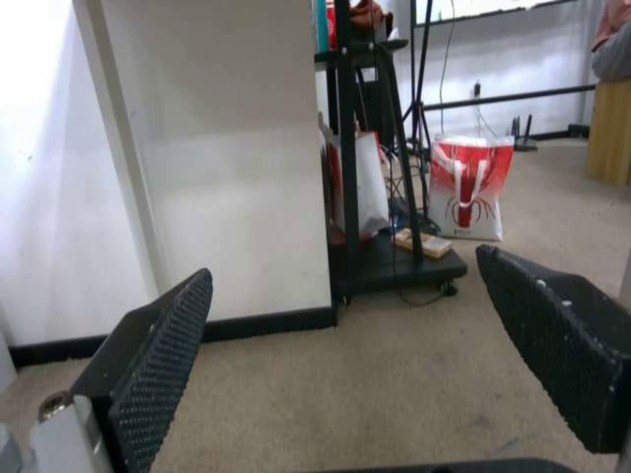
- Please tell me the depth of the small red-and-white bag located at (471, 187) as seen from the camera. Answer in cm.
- 125.2 cm
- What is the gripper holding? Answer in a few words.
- Nothing, it's empty.
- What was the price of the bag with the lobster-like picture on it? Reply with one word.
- Unknown
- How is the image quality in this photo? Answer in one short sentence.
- The photo is bright but slightly soft and grainy.
